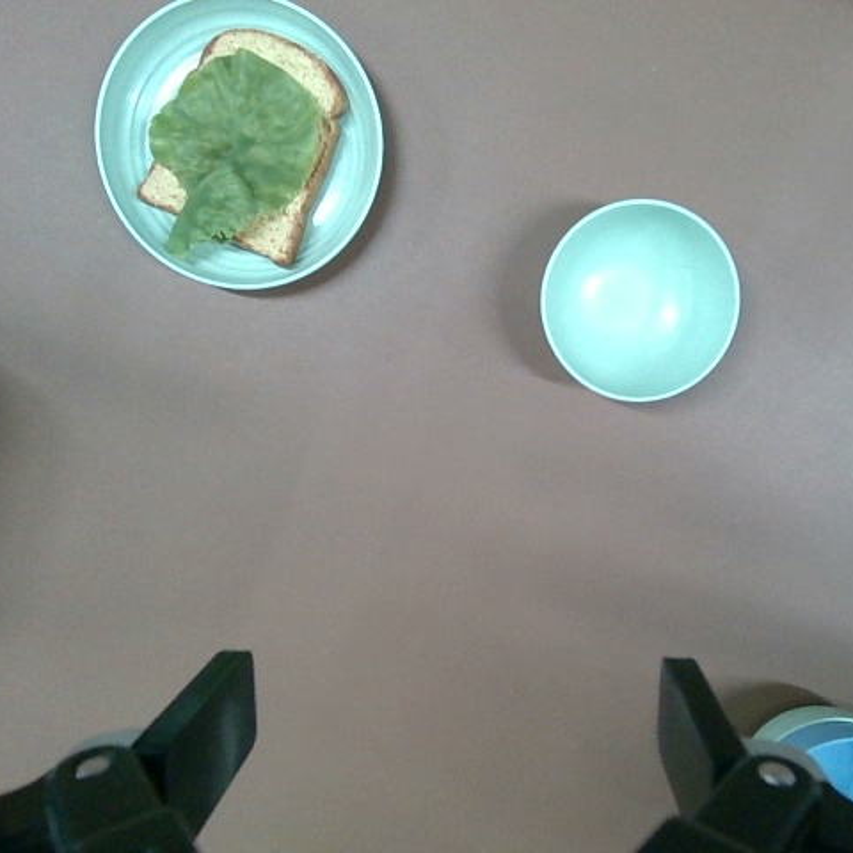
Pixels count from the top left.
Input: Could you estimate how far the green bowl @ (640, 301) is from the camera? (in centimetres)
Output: 50.6
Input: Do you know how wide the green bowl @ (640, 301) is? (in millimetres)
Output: 134
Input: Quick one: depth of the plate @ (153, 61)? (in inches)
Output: 18.7
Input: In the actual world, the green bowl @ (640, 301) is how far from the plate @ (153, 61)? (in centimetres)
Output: 38.2
